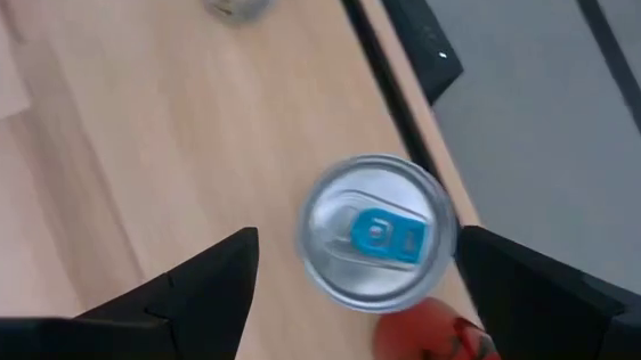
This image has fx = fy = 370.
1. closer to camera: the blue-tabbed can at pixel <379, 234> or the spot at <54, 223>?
blue-tabbed can at pixel <379, 234>
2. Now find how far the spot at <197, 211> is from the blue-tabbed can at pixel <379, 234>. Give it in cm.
16.5
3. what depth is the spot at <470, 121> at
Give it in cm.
114.3
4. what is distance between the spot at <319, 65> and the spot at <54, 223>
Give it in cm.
23.9
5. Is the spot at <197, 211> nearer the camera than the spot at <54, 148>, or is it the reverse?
spot at <197, 211>
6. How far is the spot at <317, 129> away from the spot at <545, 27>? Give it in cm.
127.1
